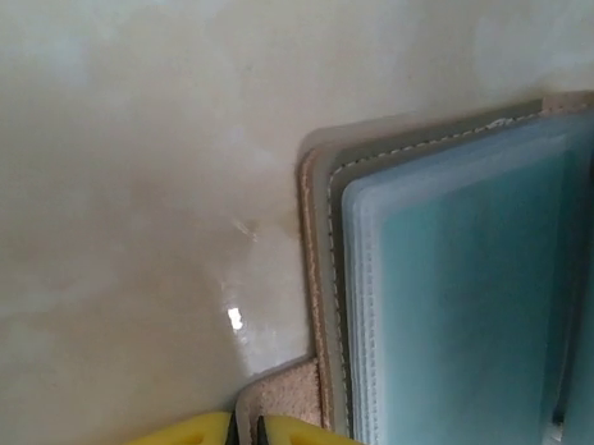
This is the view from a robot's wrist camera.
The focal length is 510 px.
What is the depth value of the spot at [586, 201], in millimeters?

110 mm

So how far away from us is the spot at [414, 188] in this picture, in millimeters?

88 mm

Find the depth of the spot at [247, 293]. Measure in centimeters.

8.6 cm

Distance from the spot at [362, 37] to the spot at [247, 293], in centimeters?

4.7 cm

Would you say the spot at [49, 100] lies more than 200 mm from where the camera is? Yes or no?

no

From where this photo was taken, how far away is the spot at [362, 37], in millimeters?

86 mm

